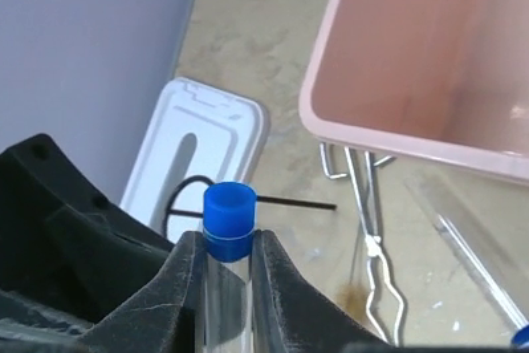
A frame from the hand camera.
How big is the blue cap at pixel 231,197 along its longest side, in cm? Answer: It's about 1.9 cm long.
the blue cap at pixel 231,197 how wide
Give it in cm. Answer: Something like 1.2 cm.
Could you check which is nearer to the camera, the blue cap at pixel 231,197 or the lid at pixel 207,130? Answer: Should be the blue cap.
